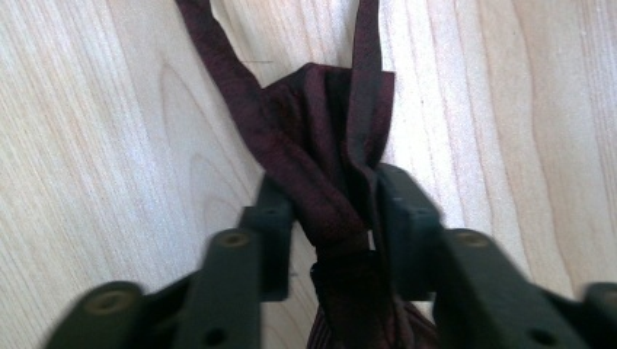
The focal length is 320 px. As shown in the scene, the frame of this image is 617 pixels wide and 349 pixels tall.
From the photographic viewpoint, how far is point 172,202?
11.9cm

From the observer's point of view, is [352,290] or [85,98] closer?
[352,290]

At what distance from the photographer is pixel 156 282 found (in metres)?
0.124

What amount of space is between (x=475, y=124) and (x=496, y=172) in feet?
0.066

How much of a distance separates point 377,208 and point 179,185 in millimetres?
74

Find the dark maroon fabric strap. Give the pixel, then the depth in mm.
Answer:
[320, 146], 94 mm

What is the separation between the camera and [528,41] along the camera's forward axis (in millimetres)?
107

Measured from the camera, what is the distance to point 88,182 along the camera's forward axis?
0.117 m

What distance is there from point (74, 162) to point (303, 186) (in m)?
0.089

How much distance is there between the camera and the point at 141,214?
0.120m

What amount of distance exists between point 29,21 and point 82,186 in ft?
0.191

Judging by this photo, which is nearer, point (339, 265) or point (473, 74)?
point (339, 265)

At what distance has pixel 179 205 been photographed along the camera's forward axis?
11.9cm

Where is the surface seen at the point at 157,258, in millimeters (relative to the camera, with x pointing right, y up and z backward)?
(-59, -33, -123)

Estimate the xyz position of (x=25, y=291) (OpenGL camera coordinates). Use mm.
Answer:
(-112, -47, -125)

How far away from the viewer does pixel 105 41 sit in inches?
4.20

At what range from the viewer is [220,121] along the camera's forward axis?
0.340 feet
